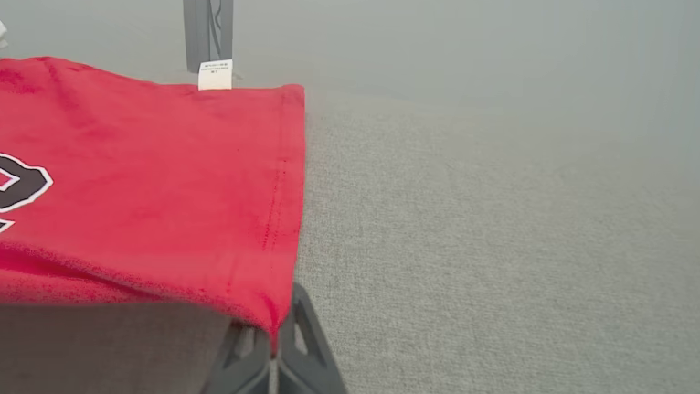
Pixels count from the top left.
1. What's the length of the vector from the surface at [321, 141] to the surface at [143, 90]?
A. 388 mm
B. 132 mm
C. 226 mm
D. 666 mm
B.
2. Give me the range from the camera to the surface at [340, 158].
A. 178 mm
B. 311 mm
B.
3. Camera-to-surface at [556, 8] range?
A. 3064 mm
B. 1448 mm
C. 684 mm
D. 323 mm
C.
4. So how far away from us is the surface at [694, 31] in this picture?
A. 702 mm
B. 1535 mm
A.
